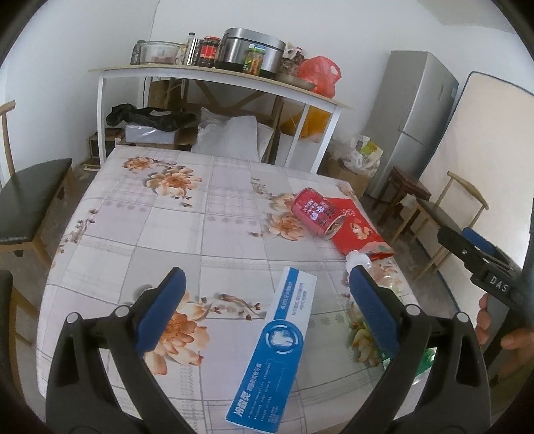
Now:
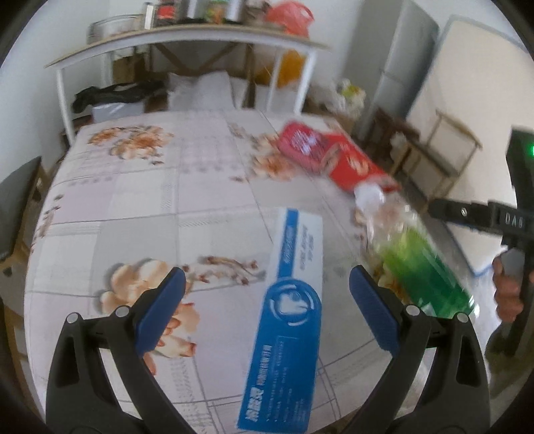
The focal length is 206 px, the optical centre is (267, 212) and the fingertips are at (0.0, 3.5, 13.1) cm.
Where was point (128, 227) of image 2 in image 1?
[158, 258]
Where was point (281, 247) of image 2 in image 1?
[281, 297]
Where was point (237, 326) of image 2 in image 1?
[238, 349]
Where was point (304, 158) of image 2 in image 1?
[312, 222]
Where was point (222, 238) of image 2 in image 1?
[236, 282]
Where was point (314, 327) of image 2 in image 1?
[295, 357]
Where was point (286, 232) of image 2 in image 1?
[286, 285]
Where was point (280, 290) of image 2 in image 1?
[275, 327]
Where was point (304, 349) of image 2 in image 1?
[285, 371]
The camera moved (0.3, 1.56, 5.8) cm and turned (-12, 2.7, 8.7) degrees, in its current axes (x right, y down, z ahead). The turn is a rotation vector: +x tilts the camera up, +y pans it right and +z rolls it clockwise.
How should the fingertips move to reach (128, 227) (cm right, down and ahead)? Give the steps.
In image 1: (158, 258)
Lens distortion: too large to triangulate
Depth ≈ 19.1 cm
Right of the camera ≈ -15.5 cm
Down from the camera ≈ 1.8 cm
From the fingertips = (right, down, depth) - fingertips = (-15.5, 1.8, 19.1) - (0.0, 3.5, 13.1) = (-15.5, -1.7, 6.0) cm
Between the fingers? no
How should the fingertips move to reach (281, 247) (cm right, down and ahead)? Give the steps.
In image 1: (281, 297)
Lens distortion: small
Without the rotation = (281, 297) rotated by (12, -2.7, -8.7) degrees = (279, 248)
Parallax in x = 279 - 281 = -2 px, too small to triangulate
Depth ≈ 17.2 cm
Right of the camera = (x - centre x) · depth / focal length = (281 - 267) · 17.2 / 206 = 1.2 cm
Down from the camera = (y - centre y) · depth / focal length = (247 - 212) · 17.2 / 206 = 2.9 cm
From the fingertips = (right, down, depth) - fingertips = (1.2, 2.9, 17.2) - (0.0, 3.5, 13.1) = (1.2, -0.6, 4.1) cm
Between the fingers? no
